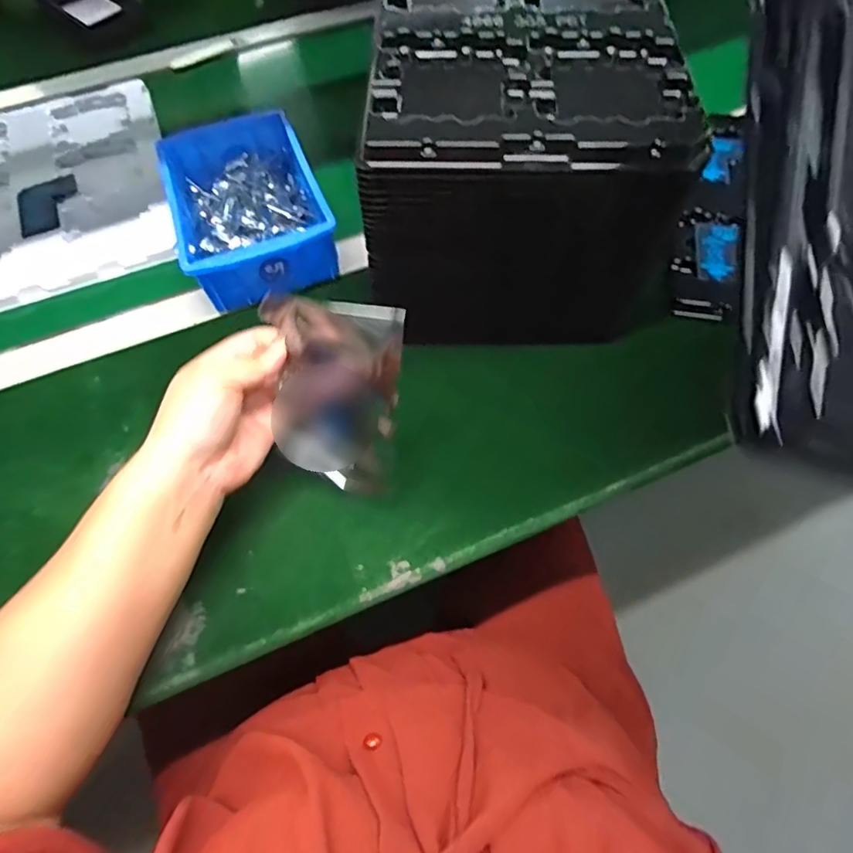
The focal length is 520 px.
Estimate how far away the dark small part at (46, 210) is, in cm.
54.4
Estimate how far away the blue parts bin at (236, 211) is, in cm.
49.9
